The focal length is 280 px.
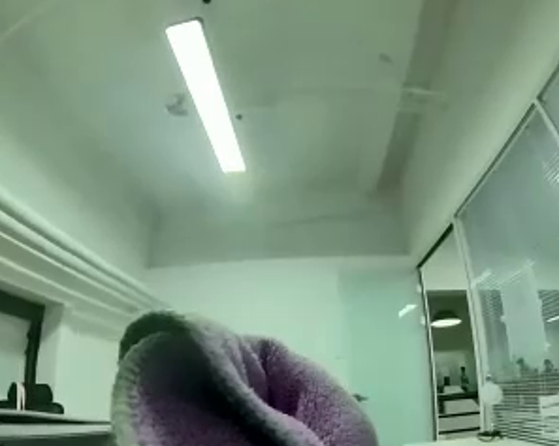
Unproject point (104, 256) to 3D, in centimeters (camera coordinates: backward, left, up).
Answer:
(-253.7, 167.7, -23.3)

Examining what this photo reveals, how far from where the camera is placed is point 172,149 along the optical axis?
8.965 ft

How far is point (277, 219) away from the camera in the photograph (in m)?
3.206

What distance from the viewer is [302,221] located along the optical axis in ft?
10.345

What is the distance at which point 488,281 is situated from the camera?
1507 millimetres

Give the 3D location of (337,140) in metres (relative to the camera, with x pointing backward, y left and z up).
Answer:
(-2.734, -0.529, 0.783)

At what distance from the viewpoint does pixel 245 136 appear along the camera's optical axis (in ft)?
8.824

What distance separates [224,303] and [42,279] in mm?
1641

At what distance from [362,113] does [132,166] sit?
2.197 meters

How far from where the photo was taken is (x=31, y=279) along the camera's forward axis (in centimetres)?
176.5

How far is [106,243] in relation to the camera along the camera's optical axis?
2597mm

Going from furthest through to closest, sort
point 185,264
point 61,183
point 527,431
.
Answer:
point 185,264 → point 61,183 → point 527,431

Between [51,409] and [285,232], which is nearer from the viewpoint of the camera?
[51,409]

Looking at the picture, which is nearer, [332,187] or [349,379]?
[349,379]

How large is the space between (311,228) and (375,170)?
91.3 centimetres

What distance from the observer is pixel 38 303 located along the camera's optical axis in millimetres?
1981

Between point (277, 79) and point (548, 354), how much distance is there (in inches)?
97.12

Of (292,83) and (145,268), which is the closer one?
(292,83)

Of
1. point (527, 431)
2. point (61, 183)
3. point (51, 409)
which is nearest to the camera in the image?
point (527, 431)

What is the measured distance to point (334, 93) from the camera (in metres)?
2.349

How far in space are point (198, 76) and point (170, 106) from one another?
371mm

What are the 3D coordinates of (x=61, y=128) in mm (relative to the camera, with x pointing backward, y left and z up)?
(-2214, 1817, 921)

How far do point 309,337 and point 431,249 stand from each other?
1375 mm
